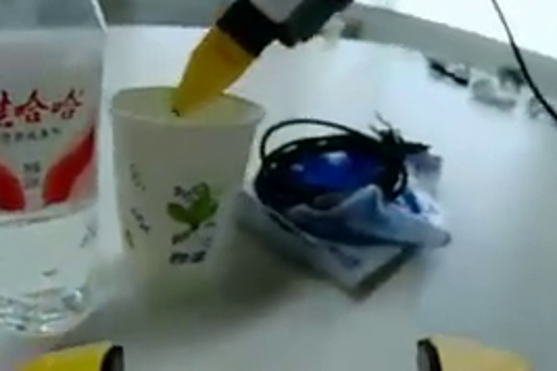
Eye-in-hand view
Input: Which is closer to where the photo was taken from, the item at column 349, row 224 or the cup at column 184, row 178?
Output: the cup
Input: Measure the width of the cup at column 184, row 178 from the image.
Output: approximately 5.4 centimeters
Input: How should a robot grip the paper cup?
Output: Hold it gently around the sides so that it doesn't get crushed or tipped over.
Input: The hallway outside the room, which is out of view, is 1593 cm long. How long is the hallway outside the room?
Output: The hallway is 1593 cm long.
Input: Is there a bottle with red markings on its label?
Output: Yes, there is a clear bottle whose label has red markings.
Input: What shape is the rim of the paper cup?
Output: Round
